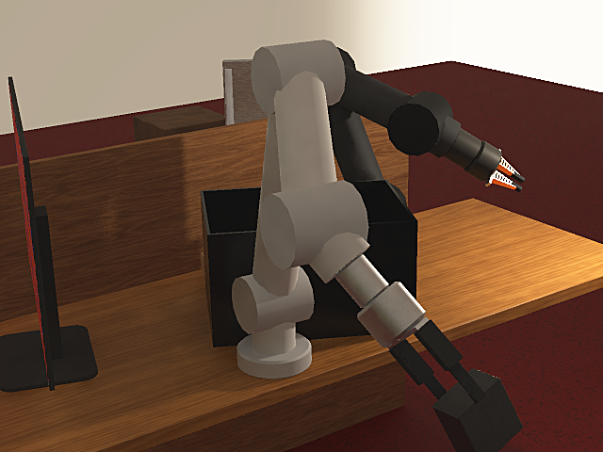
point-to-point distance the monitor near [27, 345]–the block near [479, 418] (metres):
0.94
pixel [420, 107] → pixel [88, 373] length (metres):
0.81
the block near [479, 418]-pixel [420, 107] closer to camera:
block near [479, 418]
